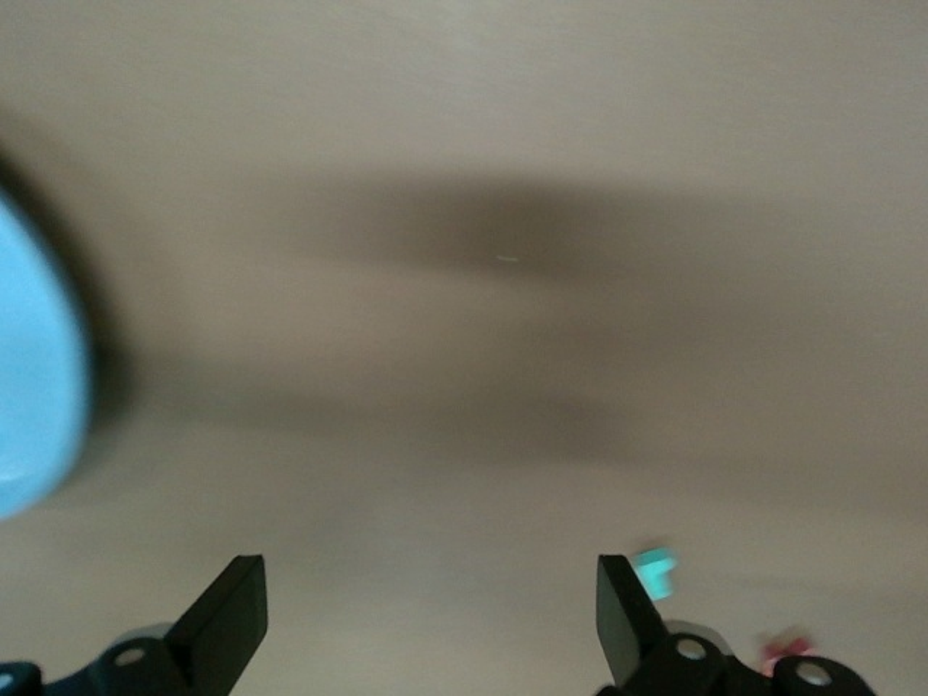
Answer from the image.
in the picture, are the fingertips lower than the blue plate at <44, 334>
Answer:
yes
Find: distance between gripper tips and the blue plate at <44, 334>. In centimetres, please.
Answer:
18.9
